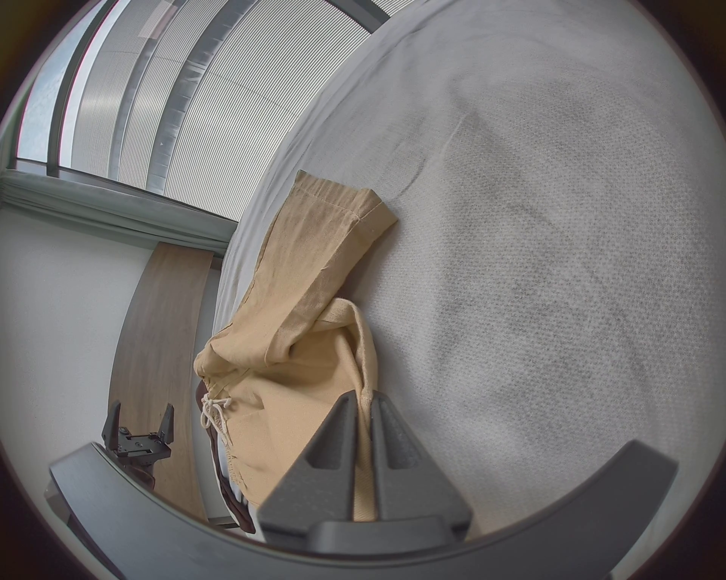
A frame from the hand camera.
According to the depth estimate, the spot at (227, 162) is 79.8 centimeters from the camera.
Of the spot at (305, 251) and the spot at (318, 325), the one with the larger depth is the spot at (305, 251).
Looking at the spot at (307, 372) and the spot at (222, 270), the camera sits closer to the spot at (307, 372).
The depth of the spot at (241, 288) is 42.5 centimeters.
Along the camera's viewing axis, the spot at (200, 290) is 92.2 centimeters out.
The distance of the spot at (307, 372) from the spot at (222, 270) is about 119.8 centimeters.
